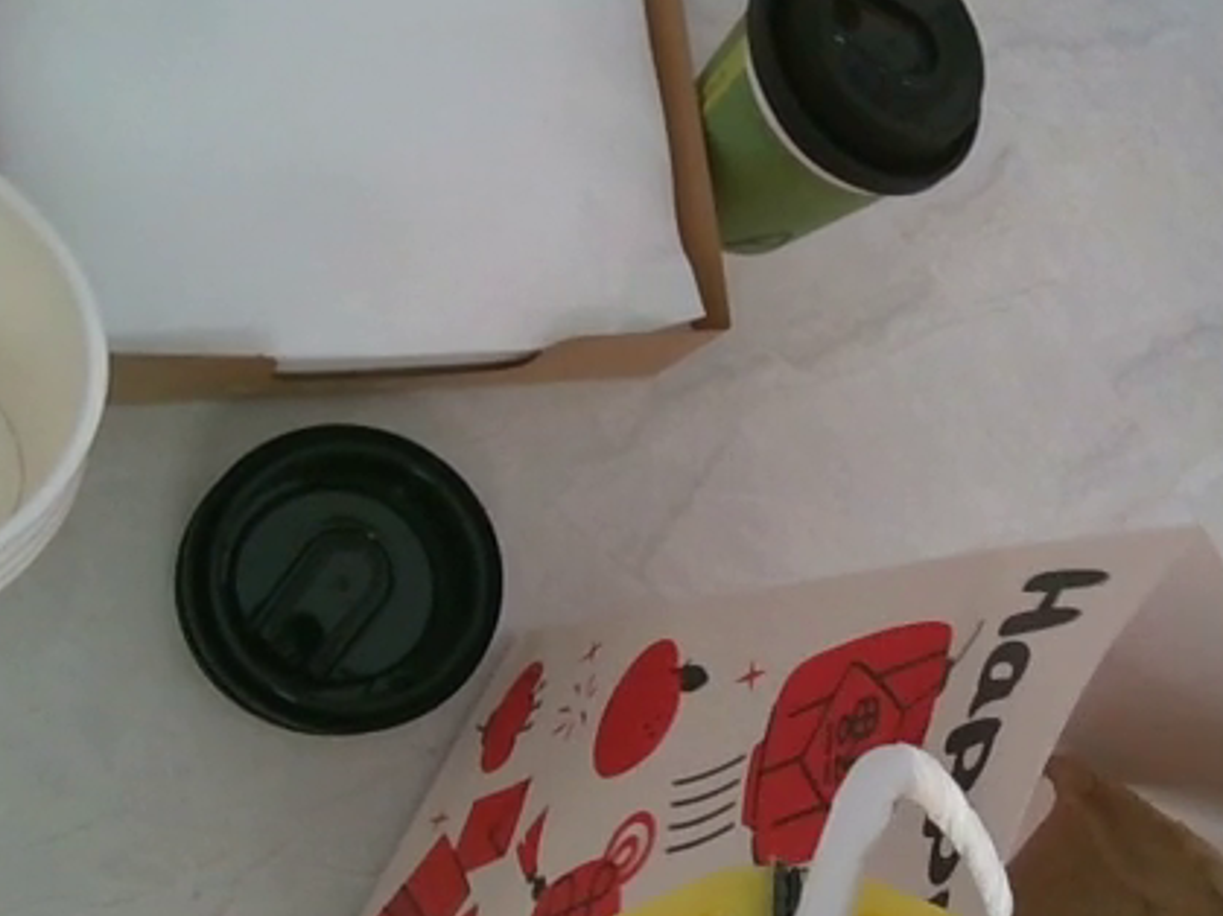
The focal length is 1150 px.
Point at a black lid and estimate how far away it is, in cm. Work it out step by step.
Pixel: (337, 558)
Edges: (176, 580), (500, 580)
Size in pixels = 500 - 176 = 324 px
Actual size ~ 8.9 cm
Distance from the camera = focal length * actual size / size in pixels = 1150 * 8.9 / 324 = 31.6 cm
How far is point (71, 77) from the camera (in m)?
0.307
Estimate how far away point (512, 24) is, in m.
0.378
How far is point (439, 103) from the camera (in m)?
0.361
